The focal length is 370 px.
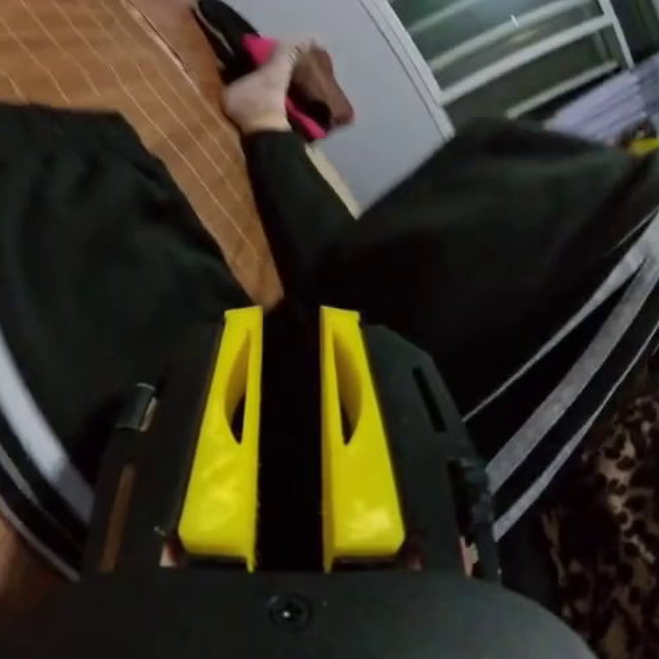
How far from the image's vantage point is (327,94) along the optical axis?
83.7 centimetres

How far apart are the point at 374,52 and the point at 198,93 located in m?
1.92

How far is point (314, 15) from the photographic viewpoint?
177.8 cm

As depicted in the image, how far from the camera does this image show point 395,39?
190.9 centimetres

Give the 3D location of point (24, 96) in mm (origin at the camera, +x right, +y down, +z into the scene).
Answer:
(-270, -213, 224)

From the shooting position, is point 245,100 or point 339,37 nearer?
point 245,100

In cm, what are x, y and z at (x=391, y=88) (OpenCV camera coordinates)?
(42.9, -152.8, 209.5)

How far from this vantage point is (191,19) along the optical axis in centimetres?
82.3

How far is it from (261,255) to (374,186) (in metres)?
2.12

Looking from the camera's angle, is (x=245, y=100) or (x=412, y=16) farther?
(x=412, y=16)

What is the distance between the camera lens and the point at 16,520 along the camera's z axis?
0.413 feet

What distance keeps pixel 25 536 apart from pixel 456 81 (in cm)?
288.0

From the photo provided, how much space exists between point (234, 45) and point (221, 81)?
0.21 m

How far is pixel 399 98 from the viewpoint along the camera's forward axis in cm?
214.2

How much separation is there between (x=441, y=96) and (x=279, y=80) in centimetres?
201.2

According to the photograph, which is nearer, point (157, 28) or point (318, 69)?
point (157, 28)

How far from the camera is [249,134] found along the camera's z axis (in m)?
0.69

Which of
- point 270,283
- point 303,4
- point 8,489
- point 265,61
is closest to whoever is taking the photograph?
point 8,489

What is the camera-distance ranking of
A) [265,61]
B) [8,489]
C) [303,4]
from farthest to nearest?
[303,4] → [265,61] → [8,489]

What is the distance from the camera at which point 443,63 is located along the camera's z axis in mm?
2081

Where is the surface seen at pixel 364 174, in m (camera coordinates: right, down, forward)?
(0.255, -1.045, 2.416)

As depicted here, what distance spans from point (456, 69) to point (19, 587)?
2.91 metres

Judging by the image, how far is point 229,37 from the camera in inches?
34.10
